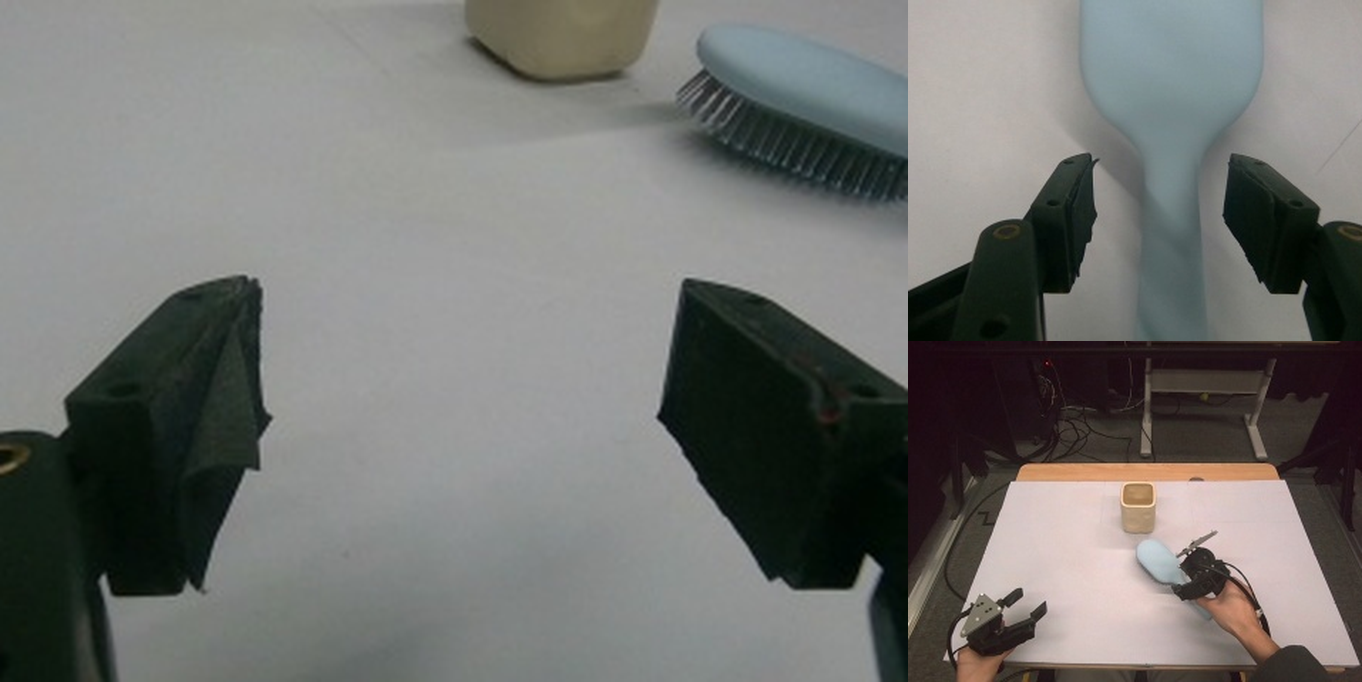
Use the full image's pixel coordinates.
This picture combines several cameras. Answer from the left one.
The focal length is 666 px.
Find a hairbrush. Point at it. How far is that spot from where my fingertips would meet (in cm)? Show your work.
Where the fingertips would meet: pixel (461, 338), depth ≈ 10.8 cm
Hairbrush: pixel (824, 95), depth ≈ 27.6 cm
Ahead = object depth - fingertip depth = 27.6 - 10.8 = 16.8 cm
Right of the fingertips ≈ 16.0 cm
Down from the fingertips ≈ -10.9 cm
Distance = √(ahead² + right² + down²) = √(16.8² + 16.0² + (-10.9)²) = 25.6 cm
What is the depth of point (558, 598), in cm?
14.0
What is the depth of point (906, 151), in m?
0.28
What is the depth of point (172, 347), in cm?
8.4
